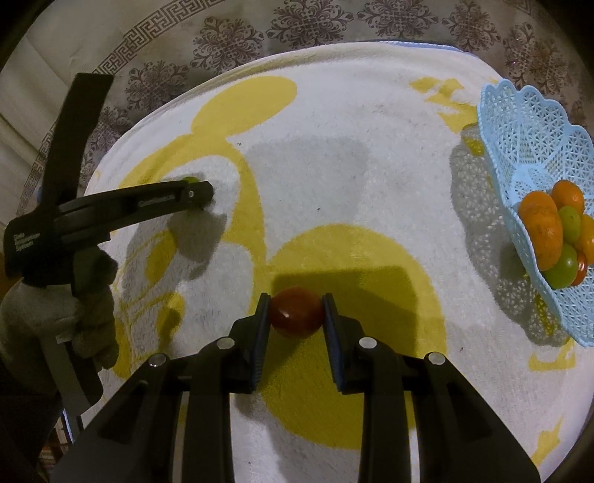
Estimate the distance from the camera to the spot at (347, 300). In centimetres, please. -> Around 13.9 cm
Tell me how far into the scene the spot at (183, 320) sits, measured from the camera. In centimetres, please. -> Around 16.9 cm
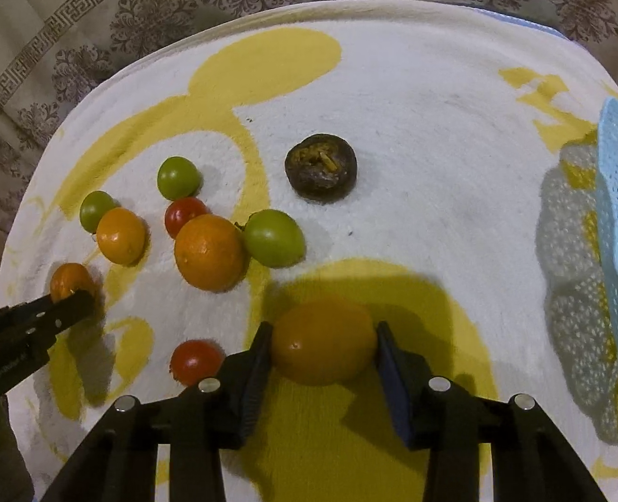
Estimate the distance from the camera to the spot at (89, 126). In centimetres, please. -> Around 26.9 cm
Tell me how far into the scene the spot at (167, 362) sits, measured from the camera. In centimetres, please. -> Around 15.0 cm
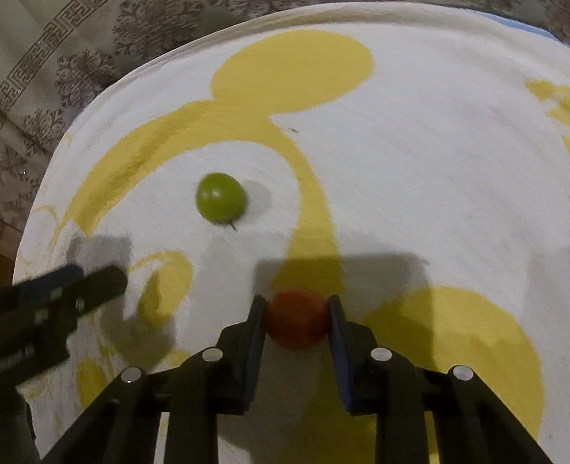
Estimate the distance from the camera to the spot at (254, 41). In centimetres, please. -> Around 22.7 cm
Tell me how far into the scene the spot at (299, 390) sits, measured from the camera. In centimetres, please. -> Around 11.0 cm
